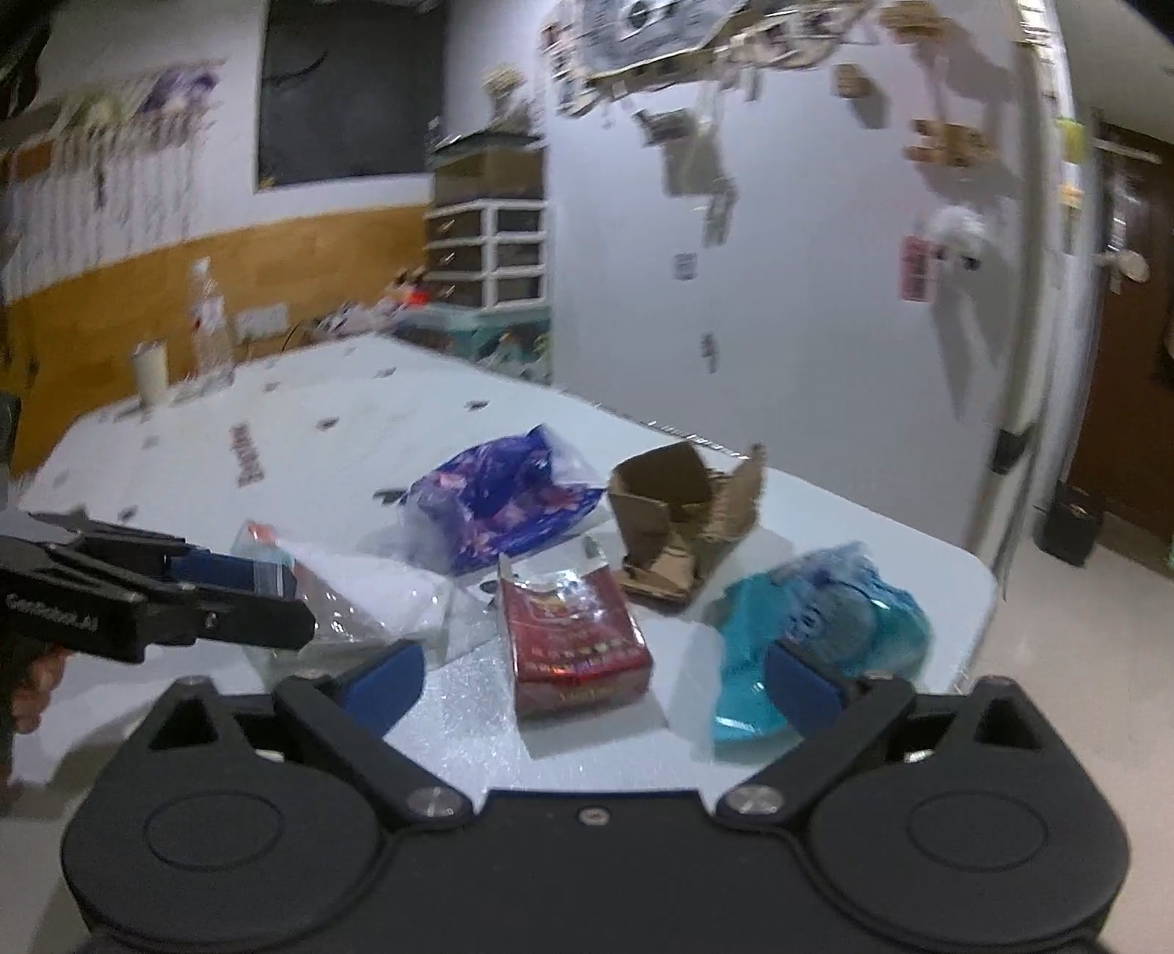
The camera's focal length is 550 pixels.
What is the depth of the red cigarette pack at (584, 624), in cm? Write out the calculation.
Actual span ≈ 5.4 cm
Edges: (506, 638), (632, 616)
Apparent span = sqrt((632 - 506)^2 + (638 - 616)^2) = 128 px
Depth = focal length * actual span / apparent span = 550 * 5.4 / 128 = 23.2 cm
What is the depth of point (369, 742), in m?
0.067
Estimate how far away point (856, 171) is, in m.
0.687
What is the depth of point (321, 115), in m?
1.230
